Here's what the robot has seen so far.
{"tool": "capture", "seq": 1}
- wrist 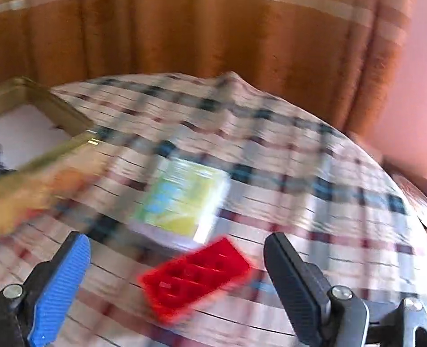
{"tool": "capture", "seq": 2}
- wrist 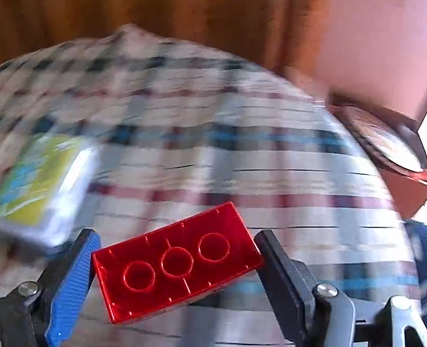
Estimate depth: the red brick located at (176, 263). ~103 mm
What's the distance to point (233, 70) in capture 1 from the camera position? ~620 mm
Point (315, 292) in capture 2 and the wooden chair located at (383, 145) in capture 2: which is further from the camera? The wooden chair located at (383, 145) in capture 2
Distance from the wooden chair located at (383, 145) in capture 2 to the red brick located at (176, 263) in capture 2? ~614 mm
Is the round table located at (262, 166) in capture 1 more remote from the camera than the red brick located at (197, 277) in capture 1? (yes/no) Yes
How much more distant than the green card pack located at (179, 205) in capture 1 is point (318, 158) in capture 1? ~84 mm
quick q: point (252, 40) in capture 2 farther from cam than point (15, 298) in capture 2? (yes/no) Yes
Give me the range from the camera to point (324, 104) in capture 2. ~552 mm
